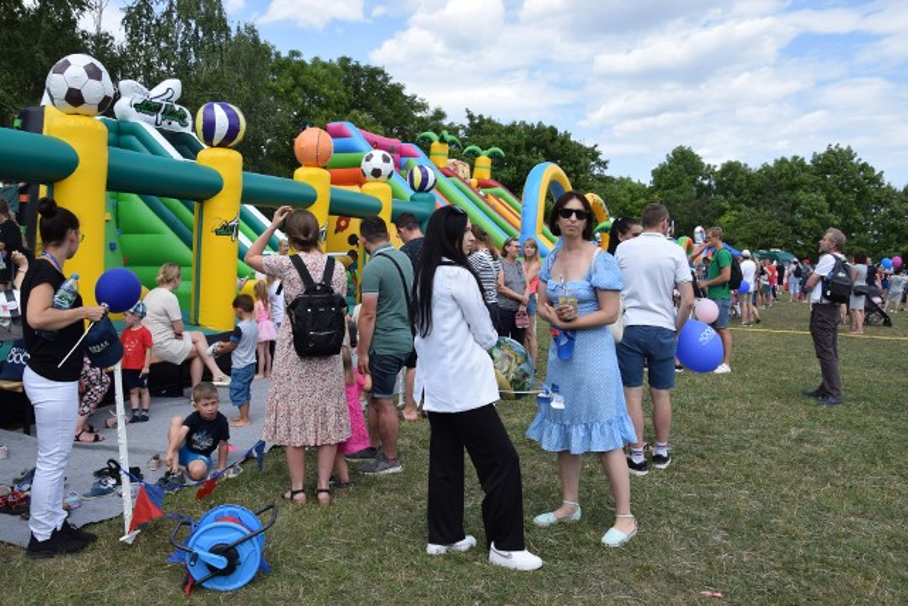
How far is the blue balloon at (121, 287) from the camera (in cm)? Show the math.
Edges: (94, 290), (141, 290)
Real size parallel to the image plane ≈ 21.7 cm
Size in the image = 141 - 94 = 47 px
Focal length ≈ 710 px
Depth = focal length × real size / size in the image = 710 × 21.7 / 47 = 327.8 cm
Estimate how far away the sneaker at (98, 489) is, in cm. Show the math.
Edges: (84, 494), (116, 489)
Real size parallel to the image plane ≈ 18.5 cm
Size in the image = √((116 - 84)² + (494 - 489)²) = 32 px
Depth = focal length × real size / size in the image = 710 × 18.5 / 32 = 410.5 cm
